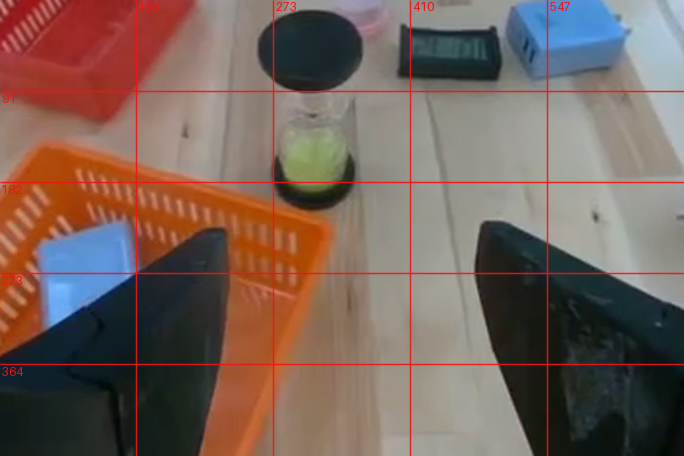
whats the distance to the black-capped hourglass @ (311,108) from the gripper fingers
192 millimeters
